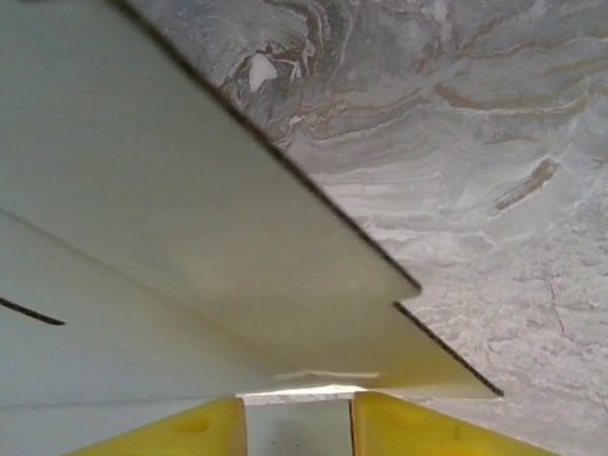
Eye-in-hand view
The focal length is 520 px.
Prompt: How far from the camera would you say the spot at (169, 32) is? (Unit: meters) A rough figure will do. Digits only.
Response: 0.33

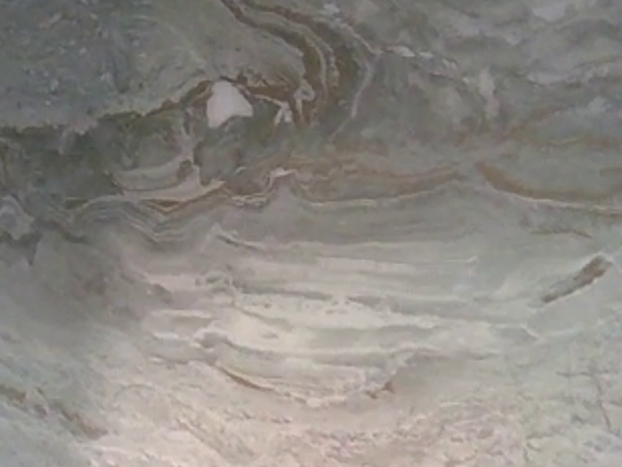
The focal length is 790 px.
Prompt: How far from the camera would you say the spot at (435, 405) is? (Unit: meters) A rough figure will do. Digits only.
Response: 0.28

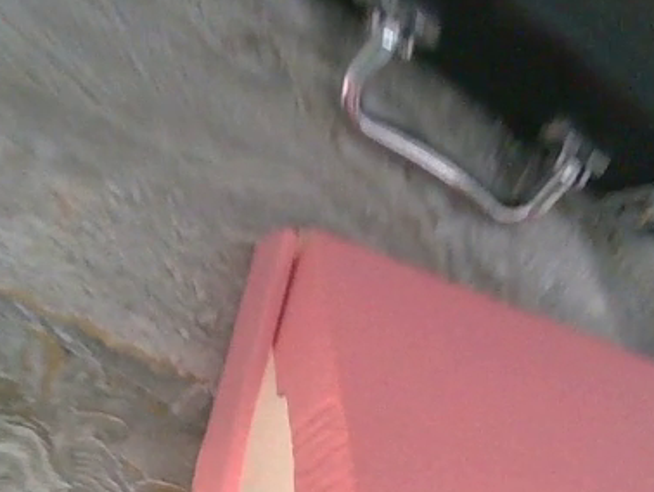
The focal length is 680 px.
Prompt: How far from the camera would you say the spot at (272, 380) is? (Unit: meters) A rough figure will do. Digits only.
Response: 0.21

